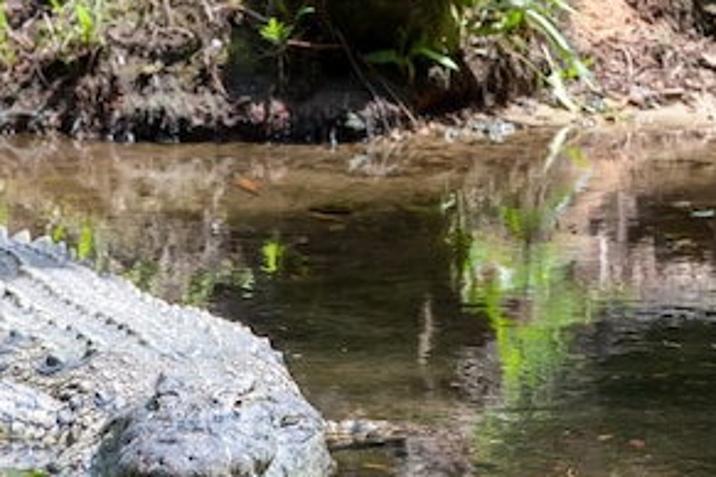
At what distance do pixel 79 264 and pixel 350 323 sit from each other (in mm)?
1012

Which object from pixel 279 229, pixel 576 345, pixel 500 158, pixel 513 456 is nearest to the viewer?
pixel 513 456

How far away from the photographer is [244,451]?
5.55 metres

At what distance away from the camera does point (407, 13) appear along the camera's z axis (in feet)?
38.4

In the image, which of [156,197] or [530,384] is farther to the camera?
[156,197]

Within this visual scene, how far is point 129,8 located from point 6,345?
5.19m

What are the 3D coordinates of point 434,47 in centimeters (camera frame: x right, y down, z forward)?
(39, -97, 1180)

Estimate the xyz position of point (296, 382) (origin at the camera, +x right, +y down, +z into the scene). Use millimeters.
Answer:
(-182, 428, 6845)

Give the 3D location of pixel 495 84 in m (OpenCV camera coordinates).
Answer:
(0.71, -0.80, 12.09)

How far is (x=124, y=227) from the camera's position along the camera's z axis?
9.42m

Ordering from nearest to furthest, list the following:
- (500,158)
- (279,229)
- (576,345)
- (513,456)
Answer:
(513,456) < (576,345) < (279,229) < (500,158)

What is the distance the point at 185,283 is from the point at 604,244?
174 centimetres

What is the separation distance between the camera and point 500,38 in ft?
39.6

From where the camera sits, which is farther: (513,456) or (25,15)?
(25,15)

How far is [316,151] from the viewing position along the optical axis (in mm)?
11309

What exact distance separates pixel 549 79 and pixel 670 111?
648 millimetres

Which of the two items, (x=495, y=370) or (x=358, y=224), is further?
(x=358, y=224)

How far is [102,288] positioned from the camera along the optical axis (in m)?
7.57

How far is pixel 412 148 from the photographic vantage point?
37.1 feet

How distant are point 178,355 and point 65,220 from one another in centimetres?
303

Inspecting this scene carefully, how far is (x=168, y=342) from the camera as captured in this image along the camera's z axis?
678 centimetres

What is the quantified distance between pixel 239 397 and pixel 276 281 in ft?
8.01

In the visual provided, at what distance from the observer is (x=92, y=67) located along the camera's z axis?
11.8 meters
